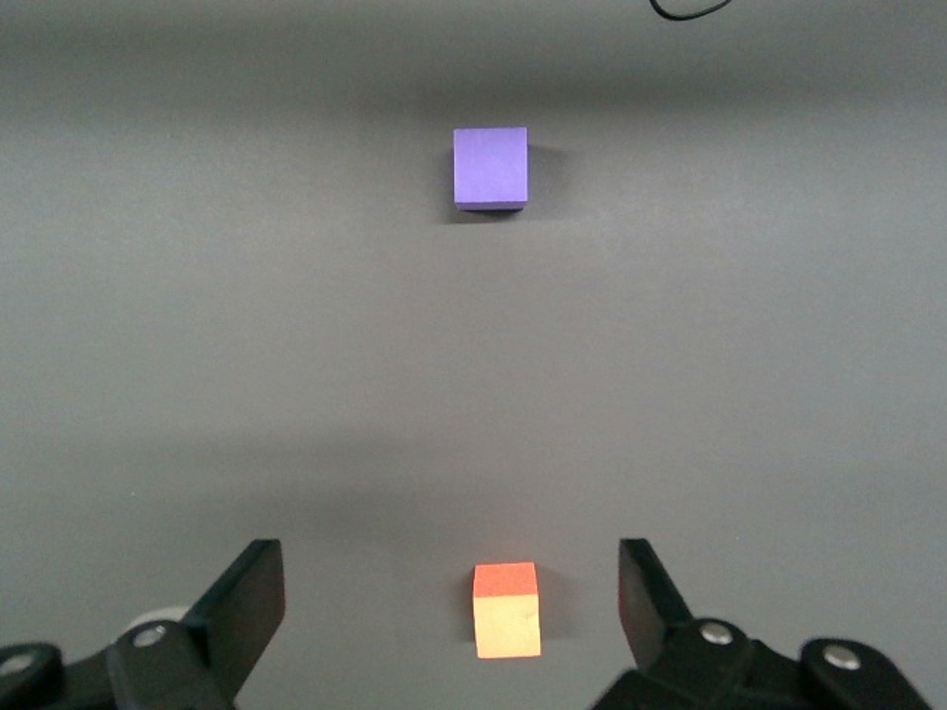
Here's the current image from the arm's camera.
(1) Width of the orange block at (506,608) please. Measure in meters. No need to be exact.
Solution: 0.06 meters.
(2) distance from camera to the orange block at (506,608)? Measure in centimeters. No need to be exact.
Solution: 52 centimeters.
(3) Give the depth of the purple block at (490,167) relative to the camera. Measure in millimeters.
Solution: 474 millimeters.
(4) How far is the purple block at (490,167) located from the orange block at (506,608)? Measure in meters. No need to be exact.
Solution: 0.39 meters.
